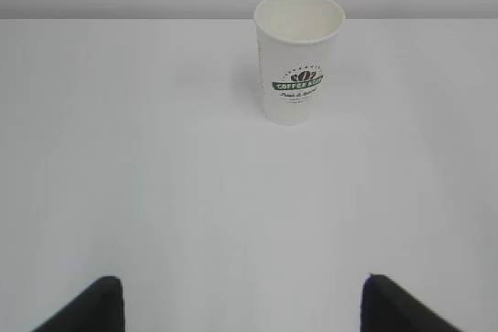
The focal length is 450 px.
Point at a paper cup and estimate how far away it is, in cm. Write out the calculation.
Position in the image: (297, 55)
Edge pixels: (257, 47), (328, 68)
Span in pixels = sqrt((328 - 257)^2 + (68 - 47)^2) = 74 px
Physical span: about 7.8 cm
Depth = focal length * physical span / span in pixels = 450 * 7.8 / 74 = 47.4 cm
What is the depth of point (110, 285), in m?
0.110
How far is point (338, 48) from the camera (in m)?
0.619
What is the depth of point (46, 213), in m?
0.434
